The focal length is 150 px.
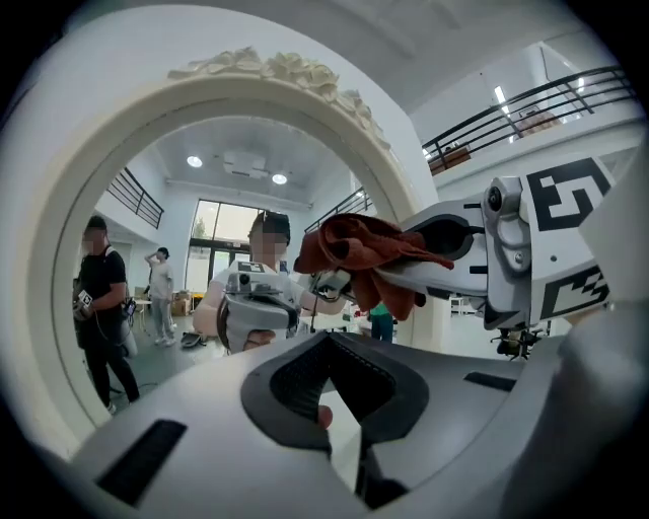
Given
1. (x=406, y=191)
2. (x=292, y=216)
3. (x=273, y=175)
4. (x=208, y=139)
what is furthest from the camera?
(x=292, y=216)

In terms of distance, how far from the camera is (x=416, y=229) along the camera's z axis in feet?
0.43

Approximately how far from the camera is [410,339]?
213 millimetres

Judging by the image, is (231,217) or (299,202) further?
(299,202)

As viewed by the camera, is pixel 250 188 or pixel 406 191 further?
pixel 250 188

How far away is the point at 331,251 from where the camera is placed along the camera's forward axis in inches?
4.51

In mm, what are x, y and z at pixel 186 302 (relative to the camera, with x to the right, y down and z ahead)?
(-4685, 1504, 3952)

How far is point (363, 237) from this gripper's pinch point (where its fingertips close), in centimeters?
7.1

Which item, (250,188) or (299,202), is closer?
(250,188)

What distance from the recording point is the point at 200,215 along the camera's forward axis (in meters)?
4.67

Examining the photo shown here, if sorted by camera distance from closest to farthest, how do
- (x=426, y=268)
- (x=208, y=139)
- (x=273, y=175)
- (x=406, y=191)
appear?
(x=426, y=268) < (x=406, y=191) < (x=208, y=139) < (x=273, y=175)

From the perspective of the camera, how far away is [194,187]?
14.194 ft

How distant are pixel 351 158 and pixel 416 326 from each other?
11.03 inches

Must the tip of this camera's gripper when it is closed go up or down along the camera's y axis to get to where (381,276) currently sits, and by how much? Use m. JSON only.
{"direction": "up", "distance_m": 0.036}

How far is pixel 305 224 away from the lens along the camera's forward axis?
6718mm

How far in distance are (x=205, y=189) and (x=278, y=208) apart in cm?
301.2

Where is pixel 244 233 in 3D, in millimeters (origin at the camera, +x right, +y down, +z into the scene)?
(-3234, -961, 5629)

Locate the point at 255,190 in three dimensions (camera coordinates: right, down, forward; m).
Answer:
(-2.834, -2.701, 5.484)

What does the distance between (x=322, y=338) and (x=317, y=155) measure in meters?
5.47

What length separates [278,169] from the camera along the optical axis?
15.597 feet

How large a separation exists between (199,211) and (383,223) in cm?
681.3

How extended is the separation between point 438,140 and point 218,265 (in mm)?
7091

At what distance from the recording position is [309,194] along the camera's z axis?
614.7 cm

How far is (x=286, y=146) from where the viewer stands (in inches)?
156.26

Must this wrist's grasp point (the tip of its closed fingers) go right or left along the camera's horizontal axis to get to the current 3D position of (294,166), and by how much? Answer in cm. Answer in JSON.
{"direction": "left", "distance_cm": 109.9}

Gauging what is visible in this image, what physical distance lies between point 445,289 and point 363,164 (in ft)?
0.66

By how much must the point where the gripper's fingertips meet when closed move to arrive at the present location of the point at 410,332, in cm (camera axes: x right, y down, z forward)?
(12.7, 6.8, 10.4)
